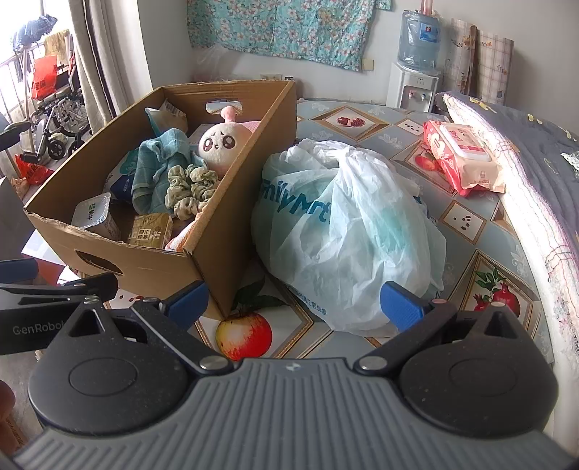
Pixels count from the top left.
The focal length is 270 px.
Camera distance of pixel (142, 284) (millimetres)?
around 240 mm
What's the distance from my viewpoint to pixel (130, 184) (millimetres)?
around 351 mm
Range to pixel (249, 55) (millimetres)?
around 1672 mm
Tell me how far into the scene pixel (256, 134) sits, measured from the camera. I need it in millimetres.
around 289 mm
What's farther from the viewpoint: pixel (132, 54) or pixel (298, 248)?
pixel (132, 54)
i need the depth for pixel (177, 30)
I need it in millimetres.
around 1381 mm
